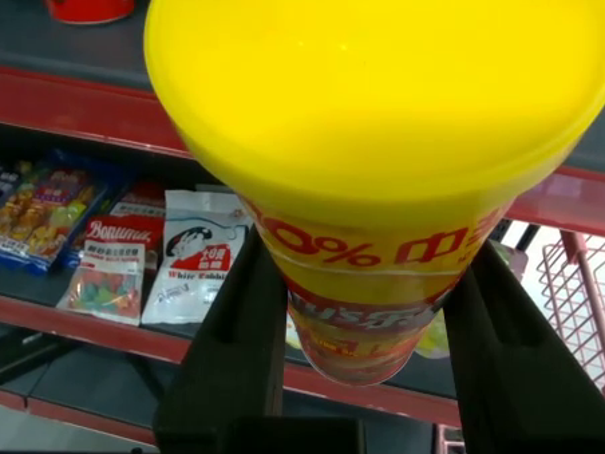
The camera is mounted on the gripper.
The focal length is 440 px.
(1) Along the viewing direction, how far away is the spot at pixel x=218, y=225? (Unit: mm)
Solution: Maybe 702 mm.
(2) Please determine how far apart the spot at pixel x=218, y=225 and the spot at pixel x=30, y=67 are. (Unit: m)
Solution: It's about 0.395 m.
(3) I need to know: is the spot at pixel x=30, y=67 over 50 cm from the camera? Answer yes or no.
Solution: no
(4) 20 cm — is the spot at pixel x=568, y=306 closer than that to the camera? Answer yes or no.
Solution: no
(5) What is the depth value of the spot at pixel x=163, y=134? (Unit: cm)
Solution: Roughly 31.4 cm.
